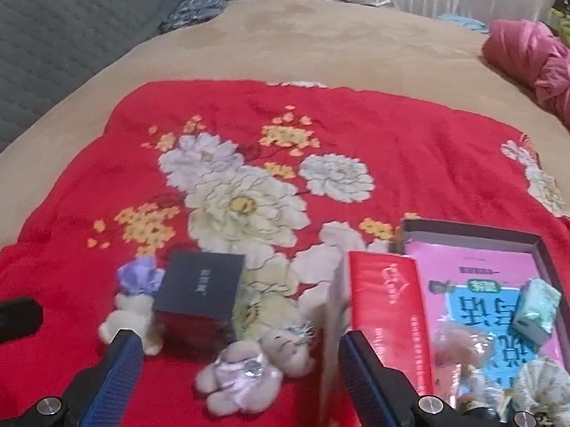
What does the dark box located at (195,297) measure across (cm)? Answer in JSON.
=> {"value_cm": 7.3}
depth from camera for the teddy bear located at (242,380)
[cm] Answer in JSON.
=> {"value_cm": 28.0}
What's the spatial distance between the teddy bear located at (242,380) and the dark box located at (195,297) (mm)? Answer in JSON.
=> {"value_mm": 83}
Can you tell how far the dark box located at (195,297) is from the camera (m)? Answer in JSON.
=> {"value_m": 0.299}
